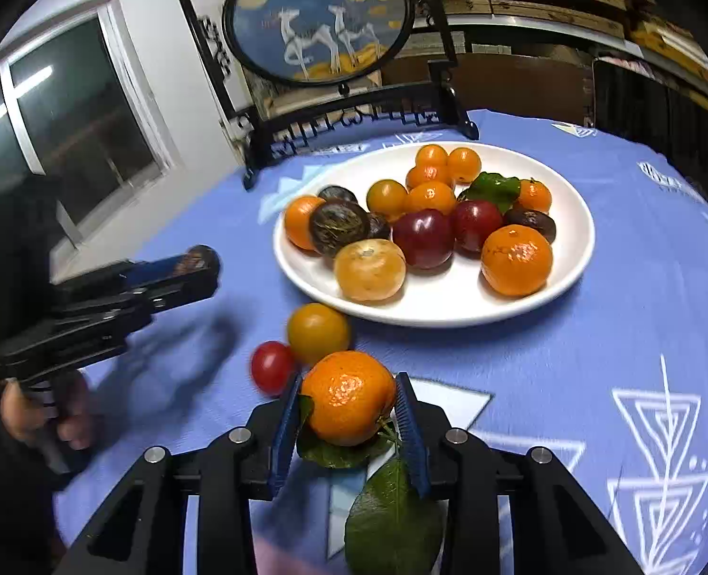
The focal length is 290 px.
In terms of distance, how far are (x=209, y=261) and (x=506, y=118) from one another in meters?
0.601

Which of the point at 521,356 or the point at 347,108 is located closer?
the point at 521,356

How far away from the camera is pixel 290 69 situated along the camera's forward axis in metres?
0.379

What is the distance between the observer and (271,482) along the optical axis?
0.196 feet

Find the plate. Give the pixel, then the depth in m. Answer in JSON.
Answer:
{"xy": [580, 249], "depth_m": 0.145}

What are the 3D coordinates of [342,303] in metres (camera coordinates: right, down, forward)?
(-0.006, 0.008, 0.153)

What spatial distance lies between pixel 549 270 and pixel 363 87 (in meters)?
1.251

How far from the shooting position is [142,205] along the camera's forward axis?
1.015 m

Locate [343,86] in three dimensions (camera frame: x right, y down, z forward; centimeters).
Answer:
(-1.6, -33.8, 40.5)

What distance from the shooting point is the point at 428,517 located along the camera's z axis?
0.235 ft

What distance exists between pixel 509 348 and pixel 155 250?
1.504 ft

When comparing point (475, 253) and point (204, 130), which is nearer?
point (475, 253)

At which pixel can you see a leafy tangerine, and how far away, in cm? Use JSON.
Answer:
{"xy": [348, 396], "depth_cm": 10.8}

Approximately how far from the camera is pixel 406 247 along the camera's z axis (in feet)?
0.595

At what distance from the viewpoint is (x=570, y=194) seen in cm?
18.7

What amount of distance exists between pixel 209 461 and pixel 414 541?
2.69 inches

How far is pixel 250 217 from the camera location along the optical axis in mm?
350

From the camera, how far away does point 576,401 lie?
11.3 centimetres

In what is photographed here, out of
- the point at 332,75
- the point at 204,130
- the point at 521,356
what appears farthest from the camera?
the point at 204,130
